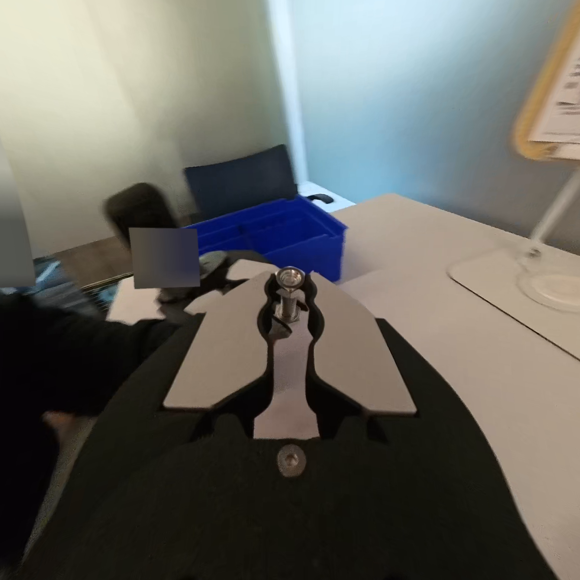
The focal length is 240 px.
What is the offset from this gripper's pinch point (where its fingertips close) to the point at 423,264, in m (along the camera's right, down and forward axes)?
(0.232, -0.034, 0.279)

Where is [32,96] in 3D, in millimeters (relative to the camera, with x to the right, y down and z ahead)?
(-891, -669, 842)

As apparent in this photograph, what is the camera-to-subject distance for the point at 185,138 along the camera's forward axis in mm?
1064

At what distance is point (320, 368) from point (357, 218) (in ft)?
1.94

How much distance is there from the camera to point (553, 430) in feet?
0.70

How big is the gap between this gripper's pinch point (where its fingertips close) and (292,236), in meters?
0.42

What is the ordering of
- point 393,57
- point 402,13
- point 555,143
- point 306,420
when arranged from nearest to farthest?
1. point 306,420
2. point 555,143
3. point 402,13
4. point 393,57

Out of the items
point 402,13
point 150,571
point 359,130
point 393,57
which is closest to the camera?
point 150,571

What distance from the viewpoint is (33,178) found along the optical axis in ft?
3.11

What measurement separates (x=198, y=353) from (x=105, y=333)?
0.30 metres

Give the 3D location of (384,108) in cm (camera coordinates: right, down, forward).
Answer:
(25.4, -48.6, 65.3)

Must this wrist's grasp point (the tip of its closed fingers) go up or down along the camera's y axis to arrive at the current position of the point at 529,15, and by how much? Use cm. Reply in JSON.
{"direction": "up", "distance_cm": 38.3}

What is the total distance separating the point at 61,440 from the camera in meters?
0.29

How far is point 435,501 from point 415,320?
324 mm

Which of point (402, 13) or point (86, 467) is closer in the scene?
point (86, 467)

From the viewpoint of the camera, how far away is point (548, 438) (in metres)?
0.21

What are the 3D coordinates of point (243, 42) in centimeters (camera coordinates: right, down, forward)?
(-18.6, -99.4, 97.6)

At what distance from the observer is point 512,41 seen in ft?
1.23

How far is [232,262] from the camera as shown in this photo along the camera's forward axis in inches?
8.88

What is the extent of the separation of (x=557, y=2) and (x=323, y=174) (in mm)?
813

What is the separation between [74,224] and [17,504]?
120.3cm

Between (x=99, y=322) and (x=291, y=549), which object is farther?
(x=99, y=322)

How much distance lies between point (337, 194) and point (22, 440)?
1.07 metres

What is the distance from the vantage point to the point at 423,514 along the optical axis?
0.04 m

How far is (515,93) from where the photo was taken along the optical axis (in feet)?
1.28

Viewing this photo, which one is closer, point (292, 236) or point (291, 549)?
point (291, 549)

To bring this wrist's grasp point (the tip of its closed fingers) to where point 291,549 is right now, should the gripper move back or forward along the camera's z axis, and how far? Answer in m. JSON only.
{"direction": "back", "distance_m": 0.105}
